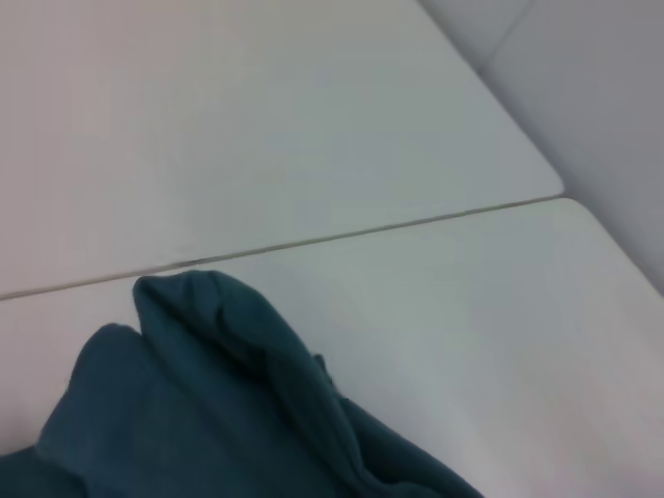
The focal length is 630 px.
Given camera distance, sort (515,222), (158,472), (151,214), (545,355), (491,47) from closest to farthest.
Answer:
(158,472)
(151,214)
(545,355)
(515,222)
(491,47)

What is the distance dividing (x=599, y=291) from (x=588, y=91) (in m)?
0.21

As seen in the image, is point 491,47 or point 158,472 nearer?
point 158,472

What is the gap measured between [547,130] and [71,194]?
1.674ft

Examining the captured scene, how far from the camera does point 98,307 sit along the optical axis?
35.9 centimetres

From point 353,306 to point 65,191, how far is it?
0.20m

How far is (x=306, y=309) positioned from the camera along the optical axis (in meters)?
0.42

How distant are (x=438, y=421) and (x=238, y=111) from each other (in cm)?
28.8

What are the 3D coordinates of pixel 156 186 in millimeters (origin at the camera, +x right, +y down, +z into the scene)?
(-115, -46, 432)

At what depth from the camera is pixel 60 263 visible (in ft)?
1.20

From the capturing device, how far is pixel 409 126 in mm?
614

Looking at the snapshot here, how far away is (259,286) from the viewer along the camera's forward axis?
41.6 centimetres

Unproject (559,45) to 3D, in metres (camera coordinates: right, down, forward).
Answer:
(0.244, -0.217, 0.665)

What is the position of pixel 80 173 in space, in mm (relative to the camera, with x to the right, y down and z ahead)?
(-158, -51, 411)

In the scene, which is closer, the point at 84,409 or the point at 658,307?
the point at 84,409

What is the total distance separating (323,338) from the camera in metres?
0.41

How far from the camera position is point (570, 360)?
502 mm

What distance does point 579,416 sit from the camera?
18.44 inches

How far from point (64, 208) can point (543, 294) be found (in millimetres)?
381

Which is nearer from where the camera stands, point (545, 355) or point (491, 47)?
point (545, 355)

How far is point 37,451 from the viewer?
29.8 centimetres

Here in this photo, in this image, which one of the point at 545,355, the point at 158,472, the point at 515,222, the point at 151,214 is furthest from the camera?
the point at 515,222
